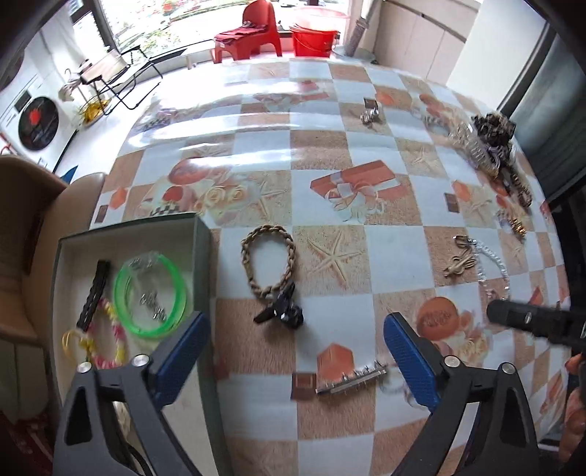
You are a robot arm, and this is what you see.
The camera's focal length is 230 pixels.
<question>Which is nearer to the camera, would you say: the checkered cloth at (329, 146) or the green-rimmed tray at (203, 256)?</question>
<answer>The green-rimmed tray is closer to the camera.</answer>
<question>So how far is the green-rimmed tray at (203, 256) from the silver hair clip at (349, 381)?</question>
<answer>15.7 cm or so.</answer>
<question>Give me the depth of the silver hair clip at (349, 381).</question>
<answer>15.8 cm, roughly.</answer>
